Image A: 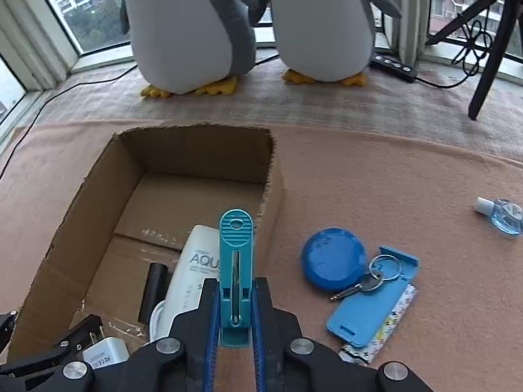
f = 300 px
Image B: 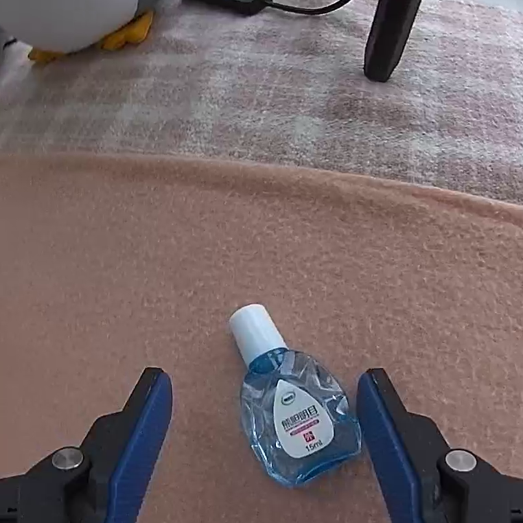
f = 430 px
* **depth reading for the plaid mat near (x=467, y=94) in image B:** 16.3 cm
